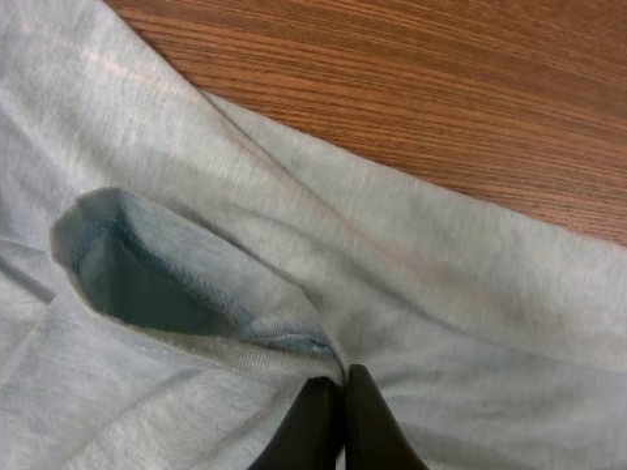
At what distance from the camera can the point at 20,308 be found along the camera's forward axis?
0.14 m

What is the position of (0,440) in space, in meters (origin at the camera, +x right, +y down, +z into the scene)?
(-0.100, 0.066, 0.143)

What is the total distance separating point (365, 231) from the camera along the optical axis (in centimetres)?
16.5

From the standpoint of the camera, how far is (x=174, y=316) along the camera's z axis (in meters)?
0.15

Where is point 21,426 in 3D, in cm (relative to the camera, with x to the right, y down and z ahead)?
(-9.4, 6.2, 14.3)

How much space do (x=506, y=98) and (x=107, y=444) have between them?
0.671 feet

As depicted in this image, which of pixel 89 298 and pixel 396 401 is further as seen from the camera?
pixel 396 401

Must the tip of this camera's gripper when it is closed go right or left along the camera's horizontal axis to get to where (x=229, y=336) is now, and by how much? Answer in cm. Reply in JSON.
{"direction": "left", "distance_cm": 3.6}

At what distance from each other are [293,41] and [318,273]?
0.09m

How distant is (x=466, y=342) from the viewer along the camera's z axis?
6.82 inches

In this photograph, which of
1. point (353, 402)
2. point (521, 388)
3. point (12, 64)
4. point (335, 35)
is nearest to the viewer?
point (353, 402)

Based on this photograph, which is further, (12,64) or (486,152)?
(486,152)

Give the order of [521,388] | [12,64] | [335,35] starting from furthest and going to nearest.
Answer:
[521,388], [335,35], [12,64]

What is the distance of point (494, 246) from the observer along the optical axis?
0.18 m

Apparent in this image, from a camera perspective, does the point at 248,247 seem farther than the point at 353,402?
Yes

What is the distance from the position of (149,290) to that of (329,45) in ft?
0.37

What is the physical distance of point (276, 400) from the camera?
152mm

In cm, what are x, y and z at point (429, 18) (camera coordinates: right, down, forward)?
(4.8, -8.9, 17.0)

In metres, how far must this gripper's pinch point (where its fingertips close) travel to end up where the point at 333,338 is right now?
0.07

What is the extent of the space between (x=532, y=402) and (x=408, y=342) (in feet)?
0.24

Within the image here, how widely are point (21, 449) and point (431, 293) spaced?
5.99 inches

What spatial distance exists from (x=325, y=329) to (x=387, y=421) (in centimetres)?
9.2

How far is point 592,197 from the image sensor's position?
19.2 cm

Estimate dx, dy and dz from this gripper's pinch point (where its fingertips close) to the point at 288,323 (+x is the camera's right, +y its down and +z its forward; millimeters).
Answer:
(-15, -2, 58)

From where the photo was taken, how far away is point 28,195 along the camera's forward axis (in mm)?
139

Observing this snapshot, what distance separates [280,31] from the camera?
159mm

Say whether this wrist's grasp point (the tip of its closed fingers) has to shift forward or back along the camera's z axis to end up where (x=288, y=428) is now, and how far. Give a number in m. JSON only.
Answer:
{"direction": "back", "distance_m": 0.029}
